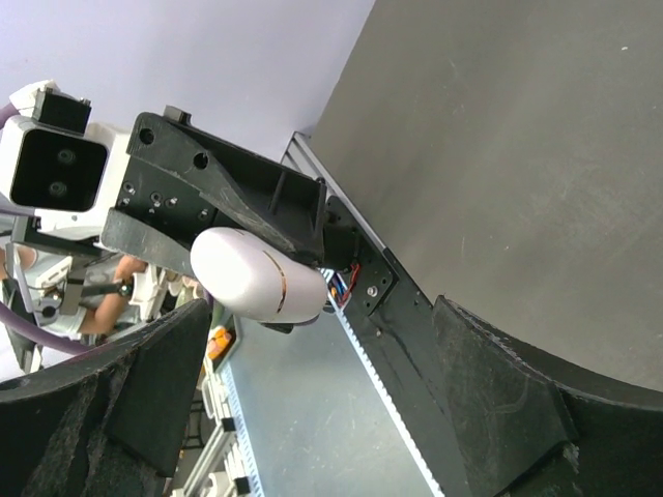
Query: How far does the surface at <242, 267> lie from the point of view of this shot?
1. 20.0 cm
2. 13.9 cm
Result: 2. 13.9 cm
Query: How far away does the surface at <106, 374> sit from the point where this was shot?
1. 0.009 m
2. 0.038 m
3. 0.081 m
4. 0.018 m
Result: 3. 0.081 m
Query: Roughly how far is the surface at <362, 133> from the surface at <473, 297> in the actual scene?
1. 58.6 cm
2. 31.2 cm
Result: 2. 31.2 cm
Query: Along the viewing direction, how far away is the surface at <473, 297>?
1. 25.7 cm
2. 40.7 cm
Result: 2. 40.7 cm
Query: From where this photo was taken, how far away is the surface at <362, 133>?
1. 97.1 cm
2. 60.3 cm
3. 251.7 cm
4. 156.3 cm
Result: 2. 60.3 cm
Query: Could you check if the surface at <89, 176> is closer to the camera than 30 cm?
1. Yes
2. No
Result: 1. Yes
